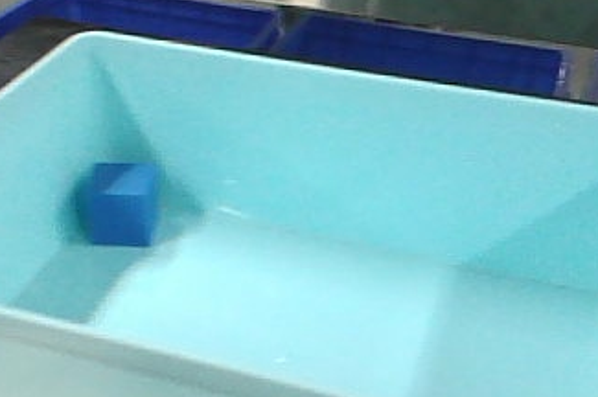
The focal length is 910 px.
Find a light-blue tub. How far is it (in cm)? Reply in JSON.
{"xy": [407, 280], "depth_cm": 48.8}
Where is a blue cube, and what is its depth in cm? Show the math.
Position in the image: (120, 190)
Opposite edges: (118, 164), (118, 245)
Apparent span = 245 - 164 = 81 px
True span ≈ 4.5 cm
Distance = focal length × true span / apparent span = 910 × 4.5 / 81 = 50.6 cm
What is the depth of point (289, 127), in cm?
49.0
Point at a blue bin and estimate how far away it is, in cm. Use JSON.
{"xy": [411, 59], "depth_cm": 110.6}
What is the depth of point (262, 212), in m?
0.53
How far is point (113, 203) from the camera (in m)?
0.49
